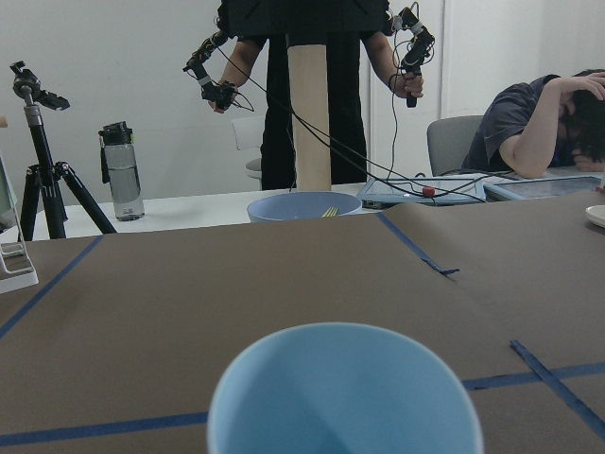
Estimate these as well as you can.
- distance from camera to point (x=165, y=236) (cm): 60.6
- point (x=321, y=194) observed depth (cm): 83.7
- point (x=411, y=327) / point (x=446, y=113) distance (cm): 244.0
- direct distance point (x=561, y=48)–point (x=321, y=194) (cm): 243.1
